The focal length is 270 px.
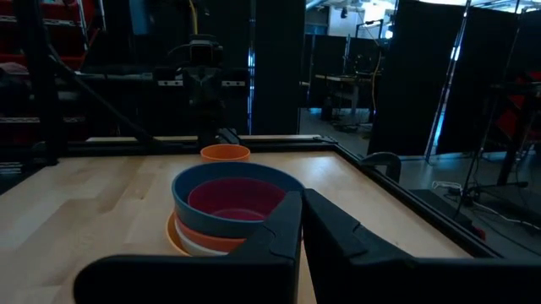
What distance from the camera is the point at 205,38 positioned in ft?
2.02

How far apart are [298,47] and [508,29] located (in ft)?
8.88

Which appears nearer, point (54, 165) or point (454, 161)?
point (54, 165)

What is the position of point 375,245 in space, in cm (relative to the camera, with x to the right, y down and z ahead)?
(2.3, 2.1, 6.2)

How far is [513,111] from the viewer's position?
312.1 centimetres

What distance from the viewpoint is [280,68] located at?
2963 mm

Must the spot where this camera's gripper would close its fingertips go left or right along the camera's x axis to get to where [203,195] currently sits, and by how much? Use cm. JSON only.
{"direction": "left", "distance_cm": 10.0}

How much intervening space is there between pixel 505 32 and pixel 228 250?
14.987 feet

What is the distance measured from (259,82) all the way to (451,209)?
83.98 inches

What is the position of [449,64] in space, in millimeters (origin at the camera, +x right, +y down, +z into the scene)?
(2217, -1136, 3424)

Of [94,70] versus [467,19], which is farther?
[467,19]

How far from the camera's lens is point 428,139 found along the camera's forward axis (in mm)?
3755

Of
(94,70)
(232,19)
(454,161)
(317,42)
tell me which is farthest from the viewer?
(317,42)

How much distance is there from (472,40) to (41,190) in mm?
4341

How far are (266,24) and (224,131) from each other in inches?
91.81

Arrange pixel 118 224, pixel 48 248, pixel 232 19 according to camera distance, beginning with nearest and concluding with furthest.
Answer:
pixel 48 248 → pixel 118 224 → pixel 232 19

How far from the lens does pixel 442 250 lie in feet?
1.28

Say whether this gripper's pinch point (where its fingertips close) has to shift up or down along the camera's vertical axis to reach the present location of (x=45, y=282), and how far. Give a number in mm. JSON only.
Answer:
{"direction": "down", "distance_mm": 126}

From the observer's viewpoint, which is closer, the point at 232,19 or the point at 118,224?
the point at 118,224

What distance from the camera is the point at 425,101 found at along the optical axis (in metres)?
3.54

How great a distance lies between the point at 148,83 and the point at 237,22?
1.85 m

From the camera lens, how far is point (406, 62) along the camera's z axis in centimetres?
330.7

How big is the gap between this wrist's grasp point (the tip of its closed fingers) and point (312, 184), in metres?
0.49

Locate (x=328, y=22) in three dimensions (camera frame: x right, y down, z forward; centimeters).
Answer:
(107.8, -260.2, 536.3)

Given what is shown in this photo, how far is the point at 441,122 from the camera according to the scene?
12.074 feet

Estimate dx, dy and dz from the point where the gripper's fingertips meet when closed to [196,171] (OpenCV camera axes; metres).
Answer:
(-0.108, 0.003, 0.239)

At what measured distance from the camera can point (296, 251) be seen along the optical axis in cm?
6.1
